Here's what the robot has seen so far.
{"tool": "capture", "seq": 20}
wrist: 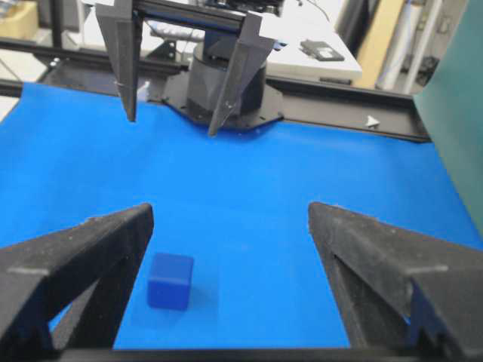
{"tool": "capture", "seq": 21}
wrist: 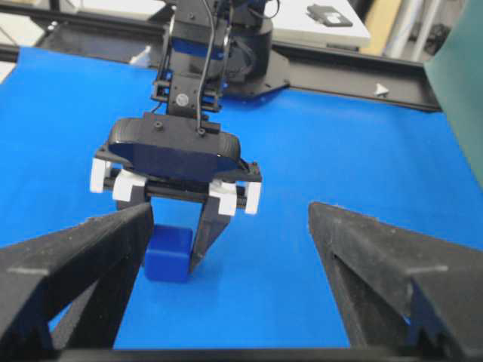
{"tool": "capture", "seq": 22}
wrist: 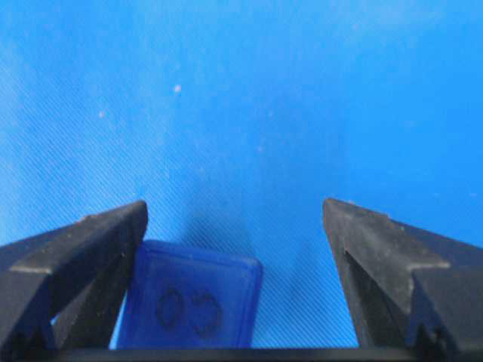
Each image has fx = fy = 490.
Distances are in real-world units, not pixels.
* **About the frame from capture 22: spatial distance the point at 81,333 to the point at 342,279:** 0.07 m
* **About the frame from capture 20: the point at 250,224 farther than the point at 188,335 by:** 0.14 m
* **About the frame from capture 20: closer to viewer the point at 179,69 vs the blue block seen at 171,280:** the blue block seen at 171,280
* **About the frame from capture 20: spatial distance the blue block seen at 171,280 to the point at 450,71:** 0.65 m
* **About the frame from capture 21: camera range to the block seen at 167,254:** 0.43 m
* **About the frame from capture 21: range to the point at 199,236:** 0.42 m
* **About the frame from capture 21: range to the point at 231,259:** 0.50 m
